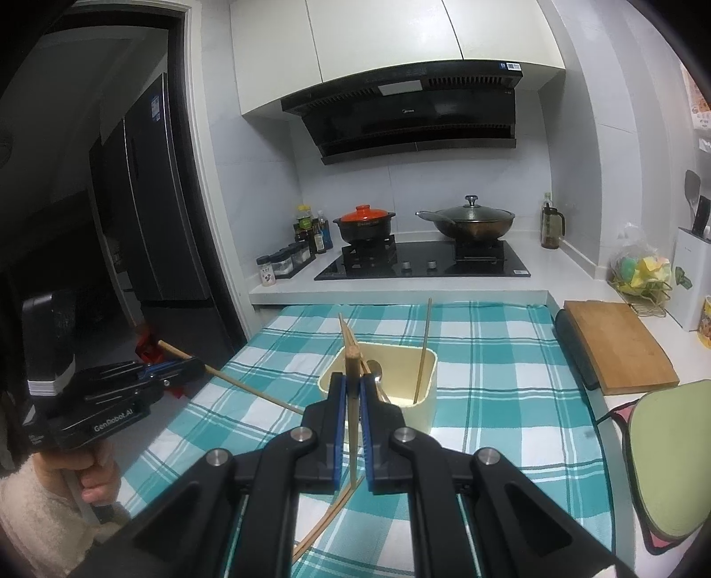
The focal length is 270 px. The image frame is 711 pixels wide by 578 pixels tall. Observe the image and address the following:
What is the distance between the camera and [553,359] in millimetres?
471

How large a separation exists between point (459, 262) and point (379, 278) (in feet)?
0.97

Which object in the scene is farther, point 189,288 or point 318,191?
point 318,191

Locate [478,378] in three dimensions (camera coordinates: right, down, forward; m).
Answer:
(0.253, 0.140, 0.487)

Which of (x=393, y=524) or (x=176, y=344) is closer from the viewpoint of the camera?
(x=393, y=524)

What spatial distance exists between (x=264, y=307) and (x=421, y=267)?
602mm

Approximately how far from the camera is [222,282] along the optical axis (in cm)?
92.7

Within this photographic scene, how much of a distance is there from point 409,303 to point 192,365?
67.8 cm

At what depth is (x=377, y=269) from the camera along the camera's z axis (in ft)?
3.17

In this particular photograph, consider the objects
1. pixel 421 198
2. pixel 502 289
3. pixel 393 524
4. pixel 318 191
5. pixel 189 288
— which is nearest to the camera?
pixel 393 524

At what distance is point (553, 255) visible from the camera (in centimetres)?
84.2

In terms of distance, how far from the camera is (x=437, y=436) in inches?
15.47

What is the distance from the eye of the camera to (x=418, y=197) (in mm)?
1171

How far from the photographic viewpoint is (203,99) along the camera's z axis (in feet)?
2.13

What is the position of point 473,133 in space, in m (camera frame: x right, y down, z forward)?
(0.504, -0.714, 0.868)

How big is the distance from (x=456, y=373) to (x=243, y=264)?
821mm

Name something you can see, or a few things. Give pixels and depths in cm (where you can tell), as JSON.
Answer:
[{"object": "cream utensil holder", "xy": [402, 378], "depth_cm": 46.1}, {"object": "green mat", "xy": [667, 454]}, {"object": "pot", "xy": [365, 225], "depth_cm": 97.4}, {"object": "wok", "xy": [471, 222], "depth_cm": 78.1}, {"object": "wooden cutting board", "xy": [618, 343]}]

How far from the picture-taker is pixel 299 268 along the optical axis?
1.14m
